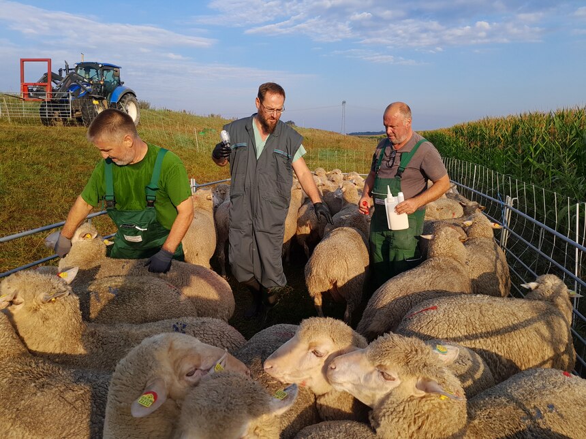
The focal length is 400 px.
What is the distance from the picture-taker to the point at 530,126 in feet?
38.7

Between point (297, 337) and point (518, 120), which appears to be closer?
point (297, 337)

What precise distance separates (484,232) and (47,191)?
9.75 meters

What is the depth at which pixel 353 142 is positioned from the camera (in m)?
34.0

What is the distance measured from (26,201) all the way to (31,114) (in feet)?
36.6

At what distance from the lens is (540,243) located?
4965mm

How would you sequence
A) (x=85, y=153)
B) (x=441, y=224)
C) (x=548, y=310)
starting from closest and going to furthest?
(x=548, y=310) < (x=441, y=224) < (x=85, y=153)

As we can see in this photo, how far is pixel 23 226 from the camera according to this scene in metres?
7.88

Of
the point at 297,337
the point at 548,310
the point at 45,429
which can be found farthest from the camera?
the point at 548,310

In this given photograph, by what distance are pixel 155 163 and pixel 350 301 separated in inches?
110

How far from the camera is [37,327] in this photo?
2.59 m

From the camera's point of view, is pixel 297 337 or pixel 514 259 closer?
pixel 297 337

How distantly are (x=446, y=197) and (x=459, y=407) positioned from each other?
7.23 metres

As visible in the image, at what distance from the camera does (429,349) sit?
84.7 inches

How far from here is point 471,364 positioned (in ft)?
8.44

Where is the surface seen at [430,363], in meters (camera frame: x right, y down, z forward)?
(0.71, 0.75, 2.08)

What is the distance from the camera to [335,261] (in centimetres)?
484

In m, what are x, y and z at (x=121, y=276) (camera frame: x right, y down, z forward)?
(-1.49, 0.50, 3.52)

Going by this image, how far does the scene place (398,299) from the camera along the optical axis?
145 inches

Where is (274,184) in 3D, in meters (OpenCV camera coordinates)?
(-0.20, -0.38, 4.36)

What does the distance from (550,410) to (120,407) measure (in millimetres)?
2175

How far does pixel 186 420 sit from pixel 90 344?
54.2 inches

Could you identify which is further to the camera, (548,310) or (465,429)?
(548,310)
